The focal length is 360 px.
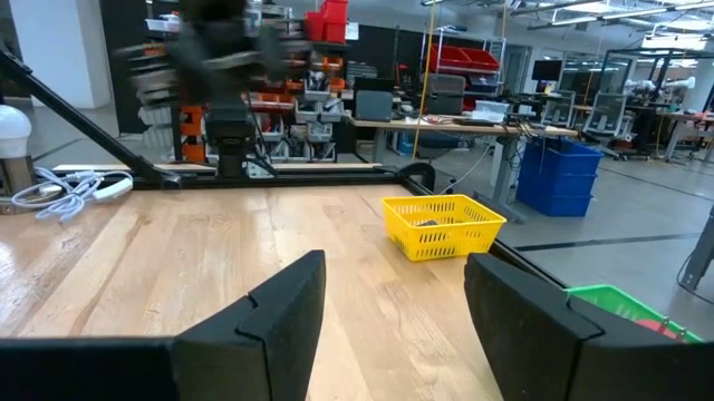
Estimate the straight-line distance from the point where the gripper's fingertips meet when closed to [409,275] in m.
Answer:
0.35

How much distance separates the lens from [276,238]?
0.52 meters

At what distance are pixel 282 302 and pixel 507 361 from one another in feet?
0.17

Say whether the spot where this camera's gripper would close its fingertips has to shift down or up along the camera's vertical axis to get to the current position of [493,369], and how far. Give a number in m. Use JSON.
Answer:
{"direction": "down", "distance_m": 0.022}

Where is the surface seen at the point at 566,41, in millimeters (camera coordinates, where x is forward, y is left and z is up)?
(4824, -2811, 2186)

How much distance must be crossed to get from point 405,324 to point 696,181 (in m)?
6.17

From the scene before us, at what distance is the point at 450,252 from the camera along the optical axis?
49.5 centimetres

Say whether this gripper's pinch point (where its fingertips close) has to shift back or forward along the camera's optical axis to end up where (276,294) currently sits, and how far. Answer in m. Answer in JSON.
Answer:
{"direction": "back", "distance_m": 0.036}

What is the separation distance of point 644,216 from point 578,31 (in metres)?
2.90

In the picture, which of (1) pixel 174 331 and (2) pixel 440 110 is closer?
(1) pixel 174 331

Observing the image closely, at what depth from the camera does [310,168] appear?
2.723ft

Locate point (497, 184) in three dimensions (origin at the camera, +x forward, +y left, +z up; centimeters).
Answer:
(322.3, -124.1, 16.5)

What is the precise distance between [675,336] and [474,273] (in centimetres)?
29.8

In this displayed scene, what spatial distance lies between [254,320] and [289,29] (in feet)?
1.27

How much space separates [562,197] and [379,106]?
6.179 ft

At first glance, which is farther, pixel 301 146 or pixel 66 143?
pixel 66 143

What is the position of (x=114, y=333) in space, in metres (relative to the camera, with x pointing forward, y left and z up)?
(0.320, 0.220, -0.118)

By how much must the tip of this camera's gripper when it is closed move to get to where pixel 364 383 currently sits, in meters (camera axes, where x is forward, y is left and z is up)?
(0.181, 0.006, -0.129)

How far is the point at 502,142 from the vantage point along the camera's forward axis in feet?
10.10

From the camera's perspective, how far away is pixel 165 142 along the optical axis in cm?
273.2

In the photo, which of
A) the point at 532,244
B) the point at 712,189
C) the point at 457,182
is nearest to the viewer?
the point at 532,244

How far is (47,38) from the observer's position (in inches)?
153.75

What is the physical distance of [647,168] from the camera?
16.534 ft

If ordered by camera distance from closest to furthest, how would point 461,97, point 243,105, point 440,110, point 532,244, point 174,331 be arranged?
point 174,331 < point 243,105 < point 532,244 < point 440,110 < point 461,97

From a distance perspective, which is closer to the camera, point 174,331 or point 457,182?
point 174,331

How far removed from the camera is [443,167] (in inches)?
160.65

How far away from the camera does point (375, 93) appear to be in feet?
7.46
